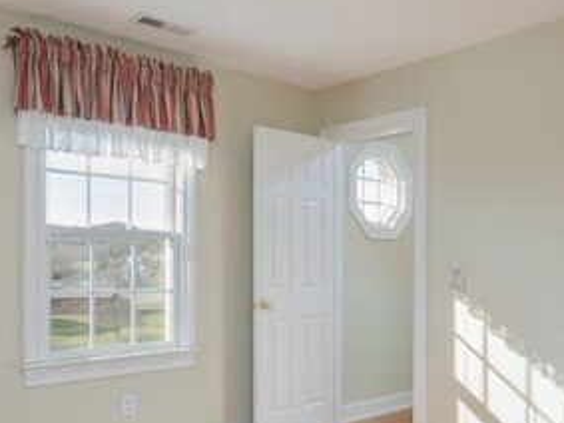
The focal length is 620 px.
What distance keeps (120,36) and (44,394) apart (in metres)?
2.02

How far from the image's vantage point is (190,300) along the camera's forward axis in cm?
382

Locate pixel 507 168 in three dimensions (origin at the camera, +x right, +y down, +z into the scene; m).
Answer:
(1.25, -0.23, 3.52)

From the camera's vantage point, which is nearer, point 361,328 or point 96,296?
point 96,296

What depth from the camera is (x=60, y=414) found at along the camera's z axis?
3241 mm

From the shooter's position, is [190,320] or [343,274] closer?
[190,320]

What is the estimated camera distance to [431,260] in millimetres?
3836

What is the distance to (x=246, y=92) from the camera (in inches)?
167

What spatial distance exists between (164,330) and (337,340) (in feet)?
4.34

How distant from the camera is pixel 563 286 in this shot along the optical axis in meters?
3.21

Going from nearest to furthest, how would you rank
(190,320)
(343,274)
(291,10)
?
1. (291,10)
2. (190,320)
3. (343,274)

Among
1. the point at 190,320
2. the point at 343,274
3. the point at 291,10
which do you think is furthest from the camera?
the point at 343,274

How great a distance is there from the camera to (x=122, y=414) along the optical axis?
348cm

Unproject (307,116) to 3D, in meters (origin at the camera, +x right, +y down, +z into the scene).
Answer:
(0.19, -0.68, 4.63)

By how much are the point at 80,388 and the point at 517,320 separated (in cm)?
242

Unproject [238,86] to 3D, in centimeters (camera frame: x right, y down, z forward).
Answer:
(-30, -82, 420)

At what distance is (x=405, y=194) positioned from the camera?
17.7 ft

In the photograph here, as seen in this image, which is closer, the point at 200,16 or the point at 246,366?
the point at 200,16

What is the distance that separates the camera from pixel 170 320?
3.80m

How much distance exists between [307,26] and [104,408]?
2386mm

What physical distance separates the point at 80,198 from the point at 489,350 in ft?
8.02

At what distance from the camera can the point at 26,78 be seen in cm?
318

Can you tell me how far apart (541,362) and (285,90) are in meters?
2.45
